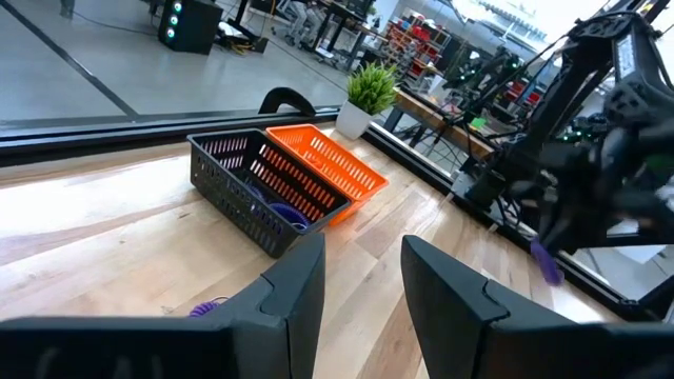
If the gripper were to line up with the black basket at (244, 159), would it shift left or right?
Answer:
left
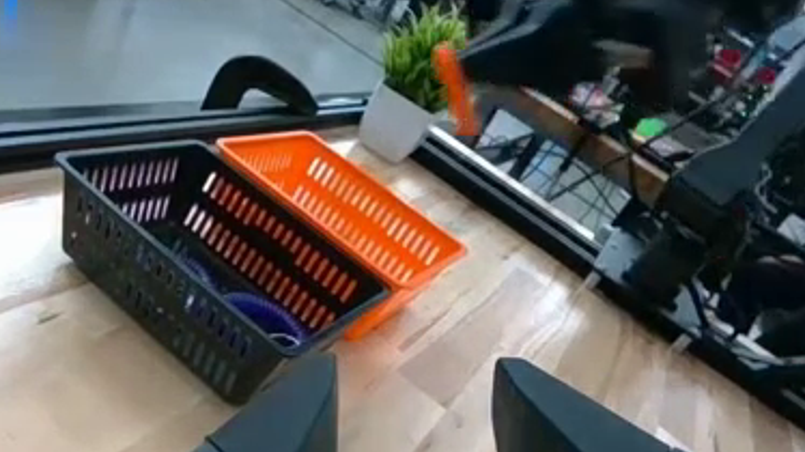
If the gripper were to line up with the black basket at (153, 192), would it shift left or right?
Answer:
left
